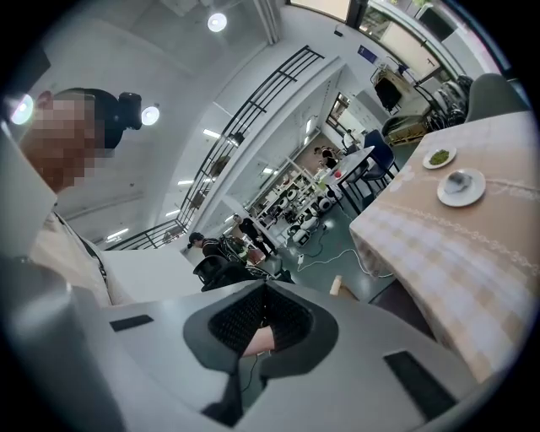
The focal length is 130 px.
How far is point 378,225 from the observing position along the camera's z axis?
362 mm

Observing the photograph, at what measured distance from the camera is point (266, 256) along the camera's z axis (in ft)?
11.904

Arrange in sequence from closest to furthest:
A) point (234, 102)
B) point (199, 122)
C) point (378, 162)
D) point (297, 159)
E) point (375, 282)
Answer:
1. point (375, 282)
2. point (378, 162)
3. point (234, 102)
4. point (199, 122)
5. point (297, 159)

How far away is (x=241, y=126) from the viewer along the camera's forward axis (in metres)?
3.067

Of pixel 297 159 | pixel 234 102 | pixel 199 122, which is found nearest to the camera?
pixel 234 102

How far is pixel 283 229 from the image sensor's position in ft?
12.326

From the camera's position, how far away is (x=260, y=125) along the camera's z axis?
2.711 meters

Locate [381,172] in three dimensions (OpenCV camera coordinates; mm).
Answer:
(1300, -523, 1102)

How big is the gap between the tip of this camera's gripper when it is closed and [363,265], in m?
1.379

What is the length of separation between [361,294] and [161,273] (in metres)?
2.883

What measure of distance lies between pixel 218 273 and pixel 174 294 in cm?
178.6

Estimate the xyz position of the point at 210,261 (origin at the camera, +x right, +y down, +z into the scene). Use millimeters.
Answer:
(-397, 300, 836)

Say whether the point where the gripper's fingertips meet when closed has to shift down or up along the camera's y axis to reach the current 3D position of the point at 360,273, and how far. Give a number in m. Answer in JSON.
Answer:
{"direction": "down", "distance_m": 0.465}

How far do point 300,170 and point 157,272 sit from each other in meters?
3.787

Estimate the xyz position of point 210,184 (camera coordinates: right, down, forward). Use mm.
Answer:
(-1885, -1158, 4000)

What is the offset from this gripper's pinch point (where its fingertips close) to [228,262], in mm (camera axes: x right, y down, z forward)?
(-253, 246, 712)

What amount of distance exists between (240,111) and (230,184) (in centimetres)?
209.0

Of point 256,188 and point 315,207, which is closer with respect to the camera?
point 315,207

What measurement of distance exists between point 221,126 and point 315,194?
152.99 inches

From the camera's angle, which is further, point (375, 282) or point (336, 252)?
point (336, 252)

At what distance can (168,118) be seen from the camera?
261.6 centimetres

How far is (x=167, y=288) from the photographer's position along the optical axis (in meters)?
1.678

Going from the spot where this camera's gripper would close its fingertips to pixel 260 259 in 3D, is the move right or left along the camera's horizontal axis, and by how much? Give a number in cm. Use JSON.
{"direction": "left", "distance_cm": 19.6}

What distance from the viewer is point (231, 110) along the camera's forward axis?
3060mm

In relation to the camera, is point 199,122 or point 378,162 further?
point 199,122

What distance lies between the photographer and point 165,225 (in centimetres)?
410.4

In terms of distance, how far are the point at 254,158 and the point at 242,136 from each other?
2.543 ft
